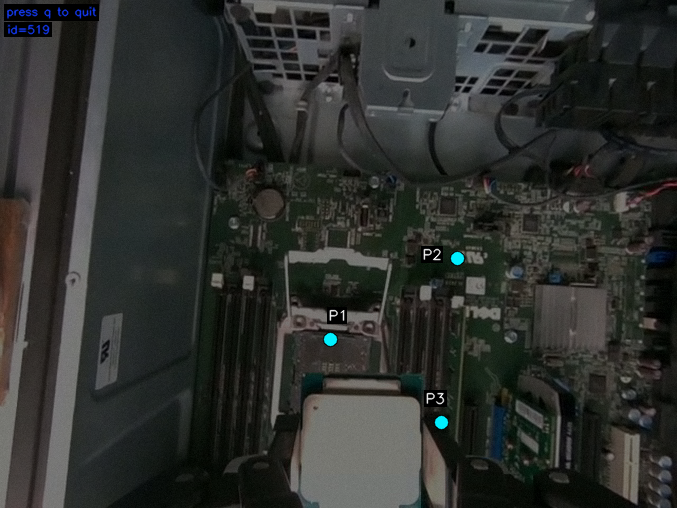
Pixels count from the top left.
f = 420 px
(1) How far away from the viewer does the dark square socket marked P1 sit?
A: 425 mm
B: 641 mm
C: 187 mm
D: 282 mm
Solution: D
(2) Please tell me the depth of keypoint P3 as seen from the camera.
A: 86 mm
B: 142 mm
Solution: B
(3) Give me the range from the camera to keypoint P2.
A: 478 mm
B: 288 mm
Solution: B
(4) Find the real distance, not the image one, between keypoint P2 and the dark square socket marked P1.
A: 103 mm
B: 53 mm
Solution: A
